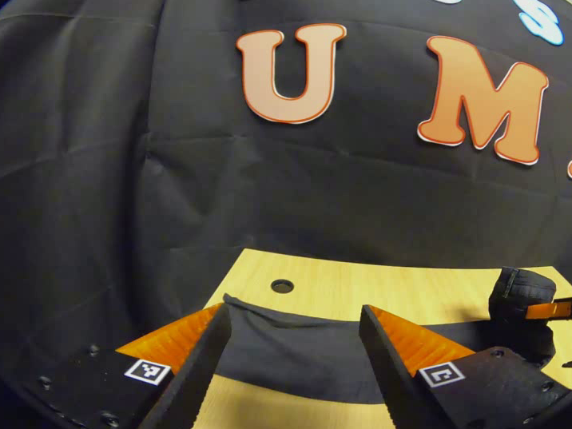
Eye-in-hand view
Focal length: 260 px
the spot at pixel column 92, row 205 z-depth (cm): 49.6
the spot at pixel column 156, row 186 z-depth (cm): 73.5
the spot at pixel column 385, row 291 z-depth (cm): 59.1
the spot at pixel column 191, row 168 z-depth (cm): 73.0
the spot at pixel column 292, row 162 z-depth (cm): 65.5
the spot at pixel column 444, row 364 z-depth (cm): 6.7
